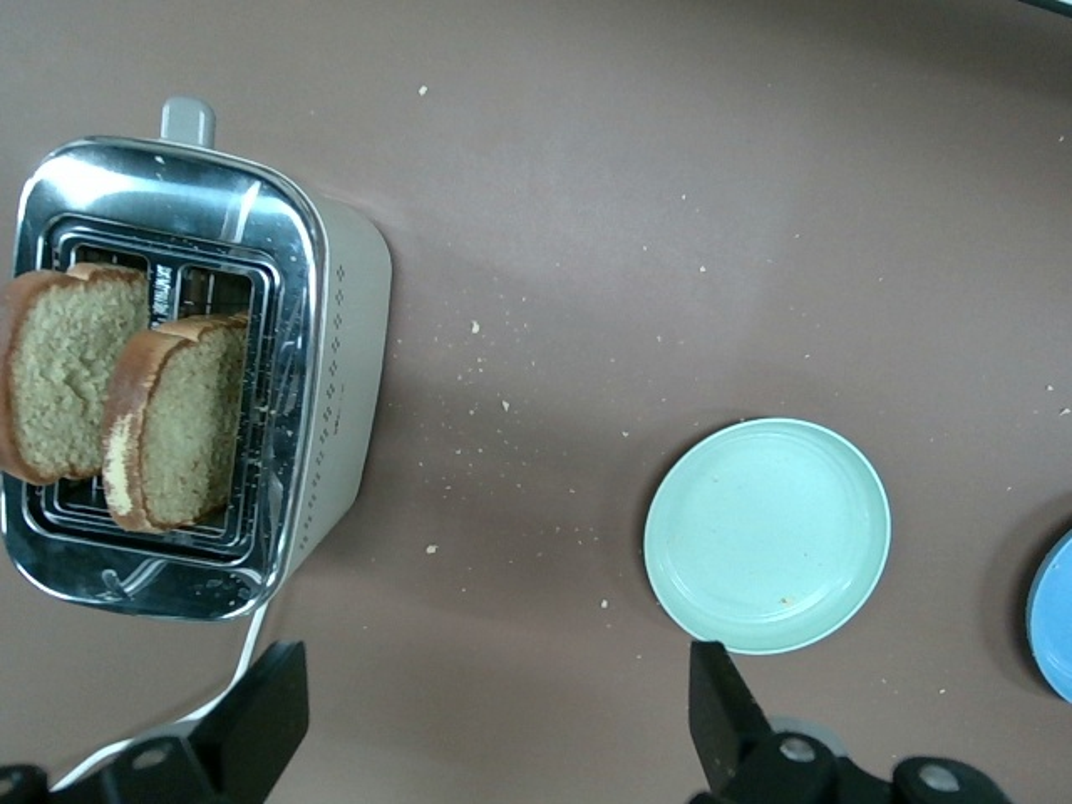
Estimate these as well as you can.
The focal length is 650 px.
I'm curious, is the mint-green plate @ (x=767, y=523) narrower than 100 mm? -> no
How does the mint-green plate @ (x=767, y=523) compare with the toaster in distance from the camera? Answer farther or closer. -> farther
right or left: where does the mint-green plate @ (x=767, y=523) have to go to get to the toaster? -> left
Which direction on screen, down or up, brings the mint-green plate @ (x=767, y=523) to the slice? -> up
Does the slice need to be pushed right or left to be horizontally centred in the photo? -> right
